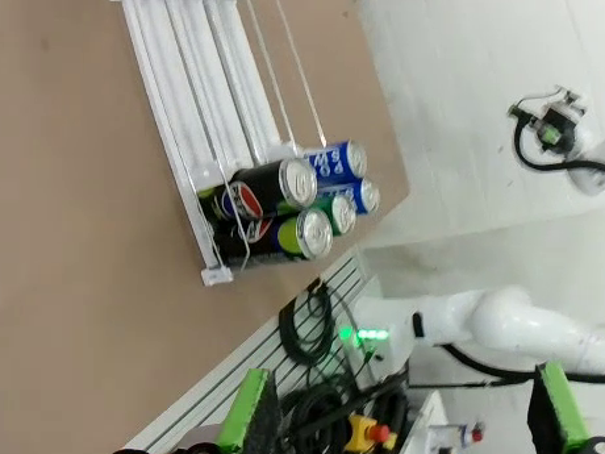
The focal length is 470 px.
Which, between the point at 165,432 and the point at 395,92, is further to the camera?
the point at 395,92

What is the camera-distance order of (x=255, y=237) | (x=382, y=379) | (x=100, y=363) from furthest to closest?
(x=382, y=379) > (x=255, y=237) > (x=100, y=363)

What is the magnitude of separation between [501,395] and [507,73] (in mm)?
1580

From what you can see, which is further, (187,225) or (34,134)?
(187,225)

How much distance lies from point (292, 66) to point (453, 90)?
1.208 metres

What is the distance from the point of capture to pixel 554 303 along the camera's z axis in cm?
178.0

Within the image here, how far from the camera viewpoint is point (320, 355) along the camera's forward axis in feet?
3.113

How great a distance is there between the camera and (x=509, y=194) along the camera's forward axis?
1772 mm

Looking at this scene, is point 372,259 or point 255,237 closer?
point 255,237

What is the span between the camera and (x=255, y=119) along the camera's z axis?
673 mm

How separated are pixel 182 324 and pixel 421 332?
2.048 ft

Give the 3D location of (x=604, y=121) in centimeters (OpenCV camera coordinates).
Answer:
(112.2, -40.8, 150.3)

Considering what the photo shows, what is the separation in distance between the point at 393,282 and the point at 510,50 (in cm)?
116.4

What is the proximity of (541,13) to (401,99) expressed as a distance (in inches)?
26.68

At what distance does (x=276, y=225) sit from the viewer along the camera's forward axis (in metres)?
0.501

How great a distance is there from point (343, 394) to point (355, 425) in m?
0.081

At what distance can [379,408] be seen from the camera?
1117 mm

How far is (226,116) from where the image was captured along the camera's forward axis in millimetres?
625

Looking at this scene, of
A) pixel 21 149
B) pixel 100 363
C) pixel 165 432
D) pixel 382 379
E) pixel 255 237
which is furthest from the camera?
pixel 382 379

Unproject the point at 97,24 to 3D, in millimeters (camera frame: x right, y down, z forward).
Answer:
(-235, -229, 474)

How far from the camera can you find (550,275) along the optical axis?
1.759 metres

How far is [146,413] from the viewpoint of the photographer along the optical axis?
45.9cm

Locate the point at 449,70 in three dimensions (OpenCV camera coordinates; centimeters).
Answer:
(57.6, -63.1, 176.6)
